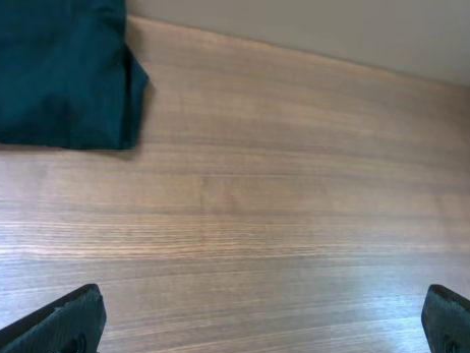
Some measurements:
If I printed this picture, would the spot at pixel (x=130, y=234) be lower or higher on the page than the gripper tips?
In the picture, the spot at pixel (x=130, y=234) appears higher than the gripper tips.

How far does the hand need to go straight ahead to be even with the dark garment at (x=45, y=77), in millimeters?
273 mm more.

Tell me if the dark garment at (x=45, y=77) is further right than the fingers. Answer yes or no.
No

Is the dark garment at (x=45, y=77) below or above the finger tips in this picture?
In the picture, the dark garment at (x=45, y=77) is above the finger tips.

